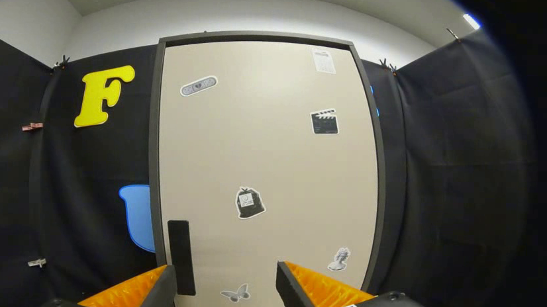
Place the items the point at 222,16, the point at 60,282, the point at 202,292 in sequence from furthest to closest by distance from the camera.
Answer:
the point at 222,16, the point at 60,282, the point at 202,292

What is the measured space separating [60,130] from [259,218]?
91.0cm

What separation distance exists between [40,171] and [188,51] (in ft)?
2.760

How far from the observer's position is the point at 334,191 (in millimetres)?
326

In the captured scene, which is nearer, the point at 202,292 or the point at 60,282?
the point at 202,292

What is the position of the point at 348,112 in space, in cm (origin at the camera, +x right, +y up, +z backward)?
(12.9, 8.1, -35.0)

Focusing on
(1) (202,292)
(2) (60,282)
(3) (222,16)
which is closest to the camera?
(1) (202,292)

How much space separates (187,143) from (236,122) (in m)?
0.083

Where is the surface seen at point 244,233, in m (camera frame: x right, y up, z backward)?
(-0.040, -0.136, -0.299)

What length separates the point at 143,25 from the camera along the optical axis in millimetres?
774

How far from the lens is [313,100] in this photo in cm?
34.5

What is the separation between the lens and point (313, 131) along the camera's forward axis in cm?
33.6

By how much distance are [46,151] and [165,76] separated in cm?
76.7

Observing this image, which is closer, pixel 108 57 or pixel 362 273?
pixel 362 273

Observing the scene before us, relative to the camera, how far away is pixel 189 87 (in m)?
0.322

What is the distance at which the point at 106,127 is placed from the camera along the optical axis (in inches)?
24.93

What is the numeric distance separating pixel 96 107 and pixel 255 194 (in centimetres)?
78.4

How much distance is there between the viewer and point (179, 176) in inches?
11.80

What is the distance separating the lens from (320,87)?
1.151ft

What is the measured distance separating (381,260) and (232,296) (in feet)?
2.806

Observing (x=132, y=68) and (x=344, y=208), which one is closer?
(x=344, y=208)

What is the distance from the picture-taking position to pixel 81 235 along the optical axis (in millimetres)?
533

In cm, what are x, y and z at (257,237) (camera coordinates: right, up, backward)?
(-2.0, -14.2, -30.1)
